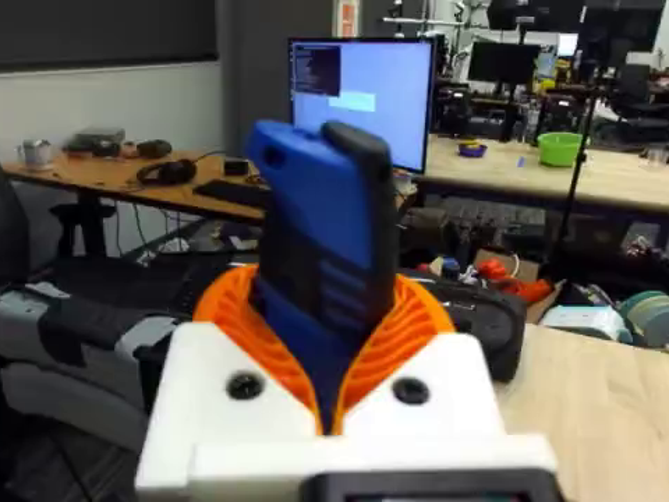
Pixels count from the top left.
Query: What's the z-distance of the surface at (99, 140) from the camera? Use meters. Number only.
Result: 2.02
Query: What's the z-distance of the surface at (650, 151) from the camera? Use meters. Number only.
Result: 2.49
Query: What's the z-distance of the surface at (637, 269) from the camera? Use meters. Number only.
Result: 2.12
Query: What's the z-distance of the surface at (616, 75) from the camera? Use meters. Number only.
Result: 6.10
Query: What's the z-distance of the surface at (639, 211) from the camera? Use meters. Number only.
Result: 1.88
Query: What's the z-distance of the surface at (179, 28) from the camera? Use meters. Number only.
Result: 2.62
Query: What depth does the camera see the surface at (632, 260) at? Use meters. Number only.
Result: 2.14
